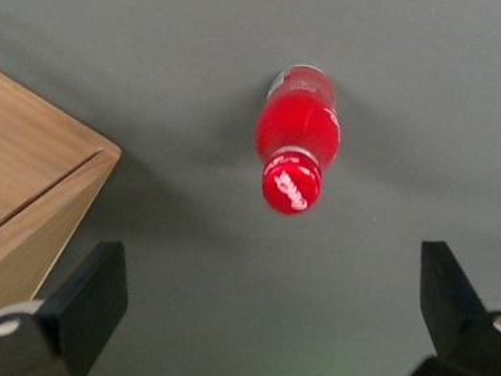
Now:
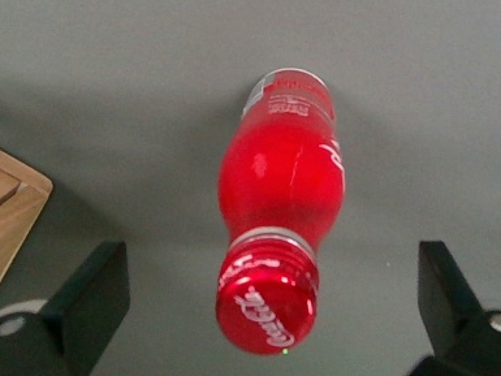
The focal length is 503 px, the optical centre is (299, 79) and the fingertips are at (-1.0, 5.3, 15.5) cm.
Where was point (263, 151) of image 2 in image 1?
[287, 110]
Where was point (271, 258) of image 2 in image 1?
[294, 158]
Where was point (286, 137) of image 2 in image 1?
[301, 103]
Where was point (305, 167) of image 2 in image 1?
[313, 119]
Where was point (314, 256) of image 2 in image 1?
[319, 166]
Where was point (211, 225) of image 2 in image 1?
[243, 186]
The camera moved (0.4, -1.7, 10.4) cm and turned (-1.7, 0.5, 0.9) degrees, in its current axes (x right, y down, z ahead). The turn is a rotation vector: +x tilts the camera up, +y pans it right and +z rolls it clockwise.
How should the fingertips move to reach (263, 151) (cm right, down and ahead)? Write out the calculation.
Match in image 1: (287, 110)
Lens distortion: small
Corrected for the turn = (287, 110) rotated by (1.7, -0.5, -0.9) degrees = (283, 95)
Shift in y = 95 - 151 = -56 px
Pixels from centre = 95 - 79 = 16 px
Depth = (focal length * move down - pixels from centre * move ahead) / shift = (503 * (-1.7) - 16 * 10.4) / (-56) = (-855.1 - 166.4) / (-56) = -1021.5 / (-56) = 18.2 cm
Right of the camera = (x - centre x) * depth / focal length = (263 - 299) * 18.2 / 503 = -1.3 cm
Down from the camera = (y - centre y) * depth / focal length = (151 - 79) * 18.2 / 503 = 2.6 cm
From the fingertips = (right, down, depth) - fingertips = (-1.3, 2.6, 18.2) - (-1.0, 5.3, 15.5) = (-0.3, -2.7, 2.7) cm
Between the fingers? no
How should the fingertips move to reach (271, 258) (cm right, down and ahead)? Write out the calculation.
Match in image 1: (294, 158)
Lens distortion: small
Corrected for the turn = (294, 158) rotated by (1.7, -0.5, -0.9) degrees = (291, 143)
Shift in y = 143 - 258 = -115 px
Pixels from centre = 143 - 79 = 64 px
Depth = (focal length * move down - pixels from centre * move ahead) / shift = (503 * (-1.7) - 64 * 10.4) / (-115) = (-855.1 - 665.6) / (-115) = -1520.7 / (-115) = 13.2 cm
Right of the camera = (x - centre x) * depth / focal length = (271 - 299) * 13.2 / 503 = -0.7 cm
Down from the camera = (y - centre y) * depth / focal length = (258 - 79) * 13.2 / 503 = 4.7 cm
From the fingertips = (right, down, depth) - fingertips = (-0.7, 4.7, 13.2) - (-1.0, 5.3, 15.5) = (0.3, -0.6, -2.3) cm
Between the fingers? yes
